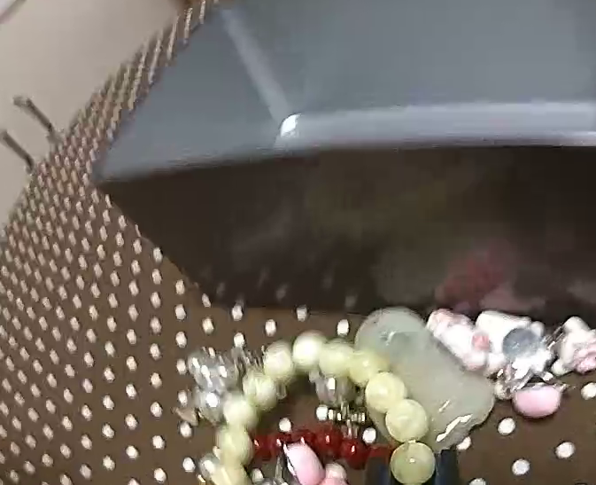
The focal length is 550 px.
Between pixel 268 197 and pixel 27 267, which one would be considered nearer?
pixel 268 197

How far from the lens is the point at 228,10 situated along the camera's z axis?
0.625ft

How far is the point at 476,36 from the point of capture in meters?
0.170

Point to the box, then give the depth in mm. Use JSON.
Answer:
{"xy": [401, 110], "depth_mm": 211}

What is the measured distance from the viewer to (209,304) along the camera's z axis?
0.199 meters

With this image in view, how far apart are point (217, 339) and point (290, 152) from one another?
0.316 ft

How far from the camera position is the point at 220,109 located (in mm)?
193

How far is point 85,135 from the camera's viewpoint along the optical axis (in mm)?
350

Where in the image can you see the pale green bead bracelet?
(410, 465)

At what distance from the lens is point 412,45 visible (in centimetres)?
18.4

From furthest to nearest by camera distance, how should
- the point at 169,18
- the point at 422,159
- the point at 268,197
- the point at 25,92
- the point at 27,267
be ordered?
the point at 169,18, the point at 25,92, the point at 27,267, the point at 268,197, the point at 422,159

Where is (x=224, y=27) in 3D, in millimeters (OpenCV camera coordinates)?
(-30, -80, 192)

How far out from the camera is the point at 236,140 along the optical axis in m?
0.202

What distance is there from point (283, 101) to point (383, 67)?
46 mm

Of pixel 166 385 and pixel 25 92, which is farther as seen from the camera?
pixel 25 92

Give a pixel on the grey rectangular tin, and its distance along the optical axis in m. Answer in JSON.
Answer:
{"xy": [401, 216], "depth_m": 0.114}

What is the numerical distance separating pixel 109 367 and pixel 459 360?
13.8 cm

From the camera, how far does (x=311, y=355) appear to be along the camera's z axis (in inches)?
5.74

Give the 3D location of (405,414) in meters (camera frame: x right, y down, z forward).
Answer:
(0.024, 0.039, 0.120)
